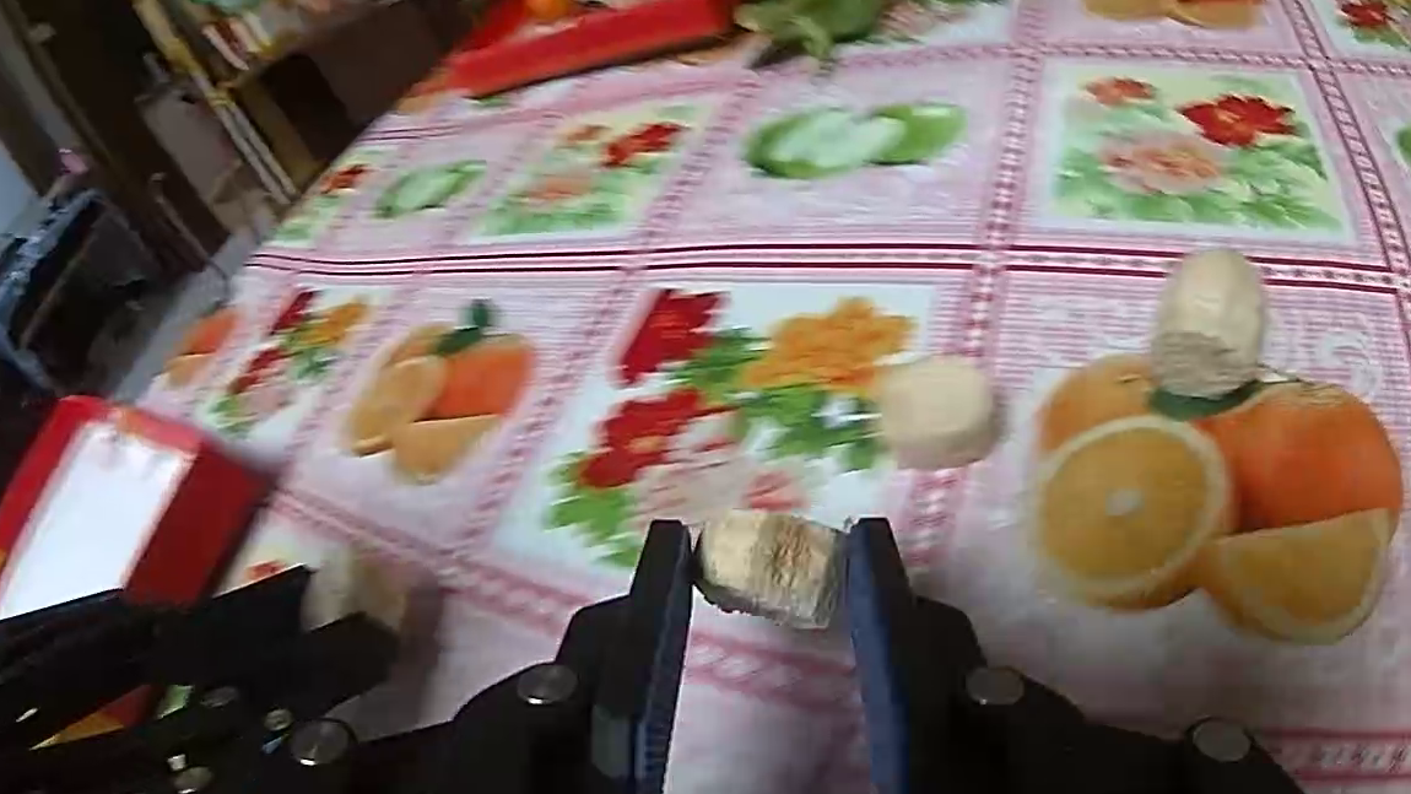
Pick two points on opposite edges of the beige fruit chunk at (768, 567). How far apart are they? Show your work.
Real span ≈ 1.7 cm
Opposite edges: (759, 616), (780, 512)
Span in the image = √((780 − 759)² + (616 − 512)²) = 106 px
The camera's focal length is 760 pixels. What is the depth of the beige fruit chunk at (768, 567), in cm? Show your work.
Depth = focal length × real span / span in the image = 760 × 1.7 / 106 = 12.2 cm
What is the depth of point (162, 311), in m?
2.798
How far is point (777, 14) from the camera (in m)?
0.322
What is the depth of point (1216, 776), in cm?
5.6
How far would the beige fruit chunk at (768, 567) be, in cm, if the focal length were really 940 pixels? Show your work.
Depth = focal length × real span / span in the image = 940 × 1.7 / 106 = 15.1 cm
